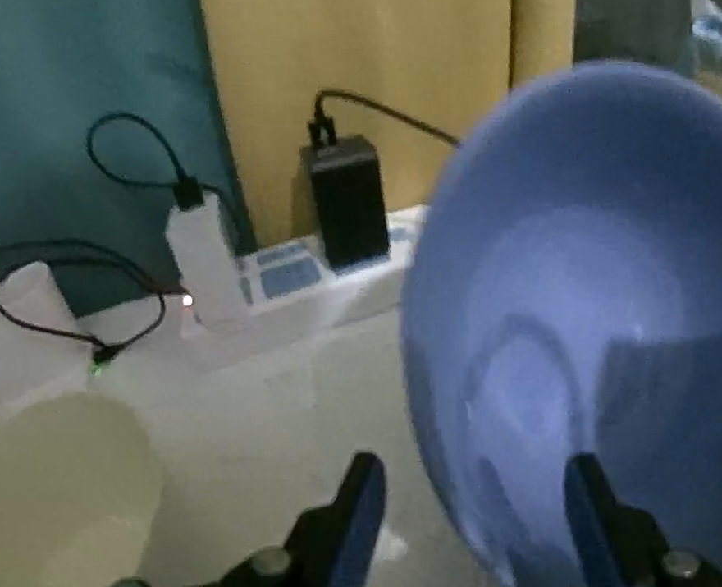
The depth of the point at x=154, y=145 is 30 centimetres.
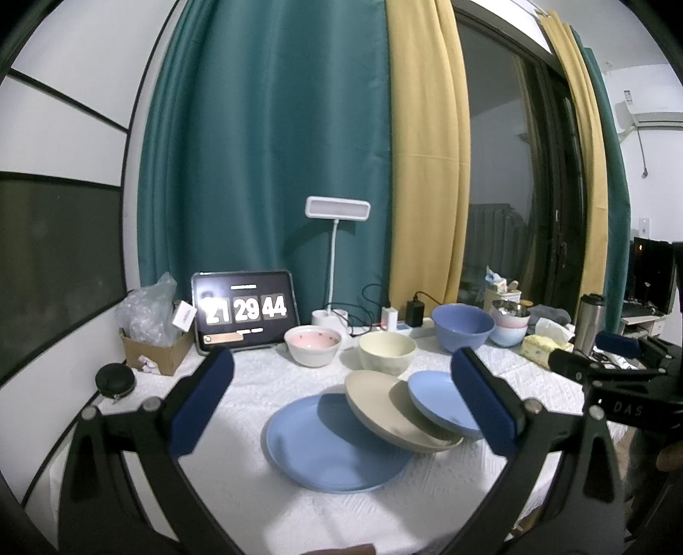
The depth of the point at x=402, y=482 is 24 centimetres.
